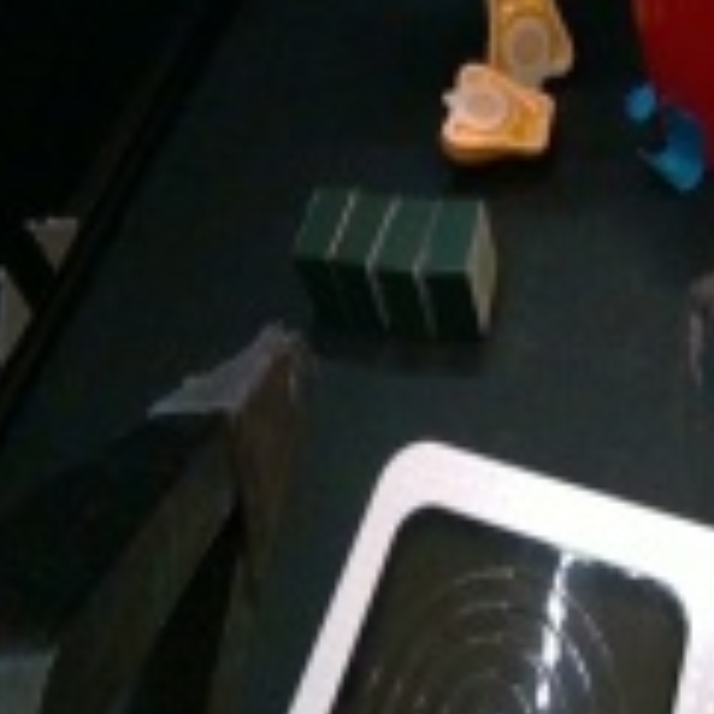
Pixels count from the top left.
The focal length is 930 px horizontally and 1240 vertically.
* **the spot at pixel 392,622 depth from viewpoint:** 35 cm
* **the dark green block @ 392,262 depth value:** 40 cm
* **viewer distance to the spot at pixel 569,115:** 46 cm
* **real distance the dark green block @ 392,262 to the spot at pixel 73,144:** 22 cm
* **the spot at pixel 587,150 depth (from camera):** 45 cm
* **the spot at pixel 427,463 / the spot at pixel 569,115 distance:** 17 cm
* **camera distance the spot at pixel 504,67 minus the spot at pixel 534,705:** 14 cm
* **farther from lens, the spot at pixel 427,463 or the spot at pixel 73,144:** The spot at pixel 73,144
